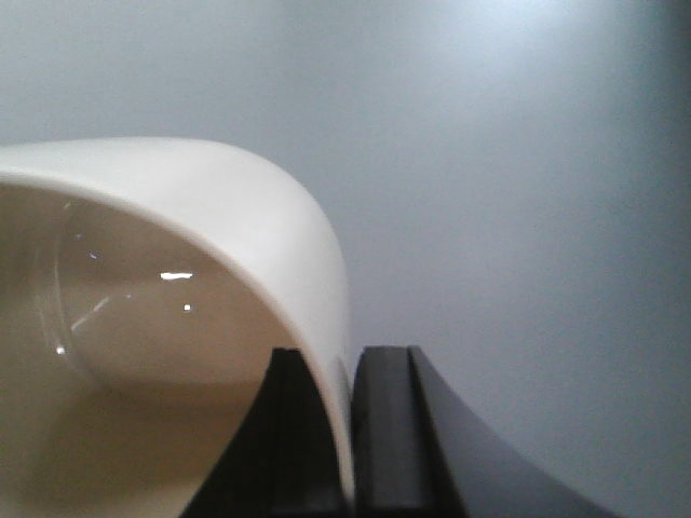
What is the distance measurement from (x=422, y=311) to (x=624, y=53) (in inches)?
30.47

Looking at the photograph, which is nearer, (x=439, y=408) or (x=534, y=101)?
(x=439, y=408)

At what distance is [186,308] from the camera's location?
175 mm

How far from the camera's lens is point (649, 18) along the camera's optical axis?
127.5 centimetres

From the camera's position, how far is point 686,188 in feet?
3.780

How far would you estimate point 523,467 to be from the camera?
75 mm

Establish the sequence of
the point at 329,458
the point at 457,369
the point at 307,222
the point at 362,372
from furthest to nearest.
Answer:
1. the point at 457,369
2. the point at 307,222
3. the point at 362,372
4. the point at 329,458

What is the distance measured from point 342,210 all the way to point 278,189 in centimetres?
101.6

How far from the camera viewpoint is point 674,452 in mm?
1012

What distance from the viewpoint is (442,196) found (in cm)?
117.8

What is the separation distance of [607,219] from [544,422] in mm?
445

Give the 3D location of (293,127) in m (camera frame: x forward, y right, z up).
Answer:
(1.247, -0.121, 0.265)

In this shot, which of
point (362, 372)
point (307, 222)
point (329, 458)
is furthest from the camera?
point (307, 222)

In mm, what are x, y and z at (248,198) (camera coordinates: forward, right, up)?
(113, -20, 9)

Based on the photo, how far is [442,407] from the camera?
3.55 inches

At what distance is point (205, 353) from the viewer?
6.85 inches

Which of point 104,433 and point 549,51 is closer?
point 104,433

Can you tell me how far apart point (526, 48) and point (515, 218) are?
426 millimetres

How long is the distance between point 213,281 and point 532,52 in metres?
1.280

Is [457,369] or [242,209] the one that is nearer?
[242,209]

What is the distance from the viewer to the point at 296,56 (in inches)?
50.92

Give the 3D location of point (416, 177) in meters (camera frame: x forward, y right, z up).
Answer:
(1.194, 0.160, 0.143)

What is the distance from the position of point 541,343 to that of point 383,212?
42.3cm
